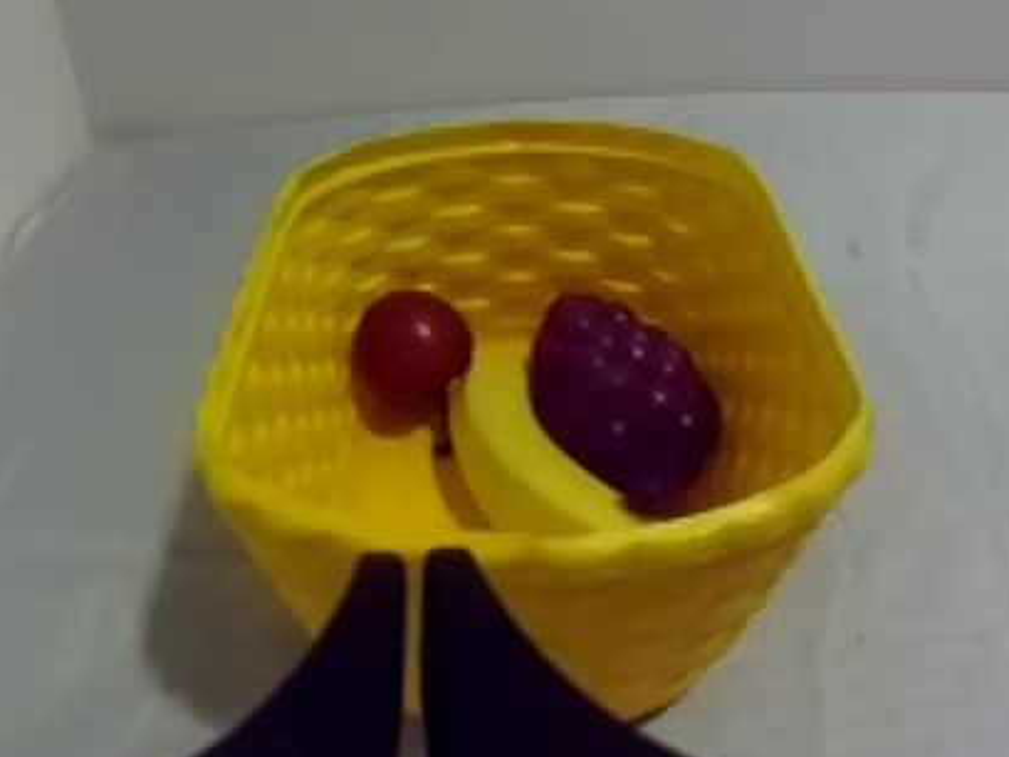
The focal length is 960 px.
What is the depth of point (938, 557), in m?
0.302
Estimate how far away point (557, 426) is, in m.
0.347
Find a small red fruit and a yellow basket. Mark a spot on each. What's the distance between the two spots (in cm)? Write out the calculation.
Small red fruit: at (411, 350), depth ~ 39.5 cm
Yellow basket: at (498, 213), depth ~ 42.2 cm
Difference in the image plane ~ 7.2 cm
Depth difference = 42.2 - 39.5 = 2.7 cm
Distance = sqrt(difference in the image plane**2 + depth difference**2) = sqrt(7.2**2 + 2.7**2) = 7.7 cm
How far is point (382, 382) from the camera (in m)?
0.399
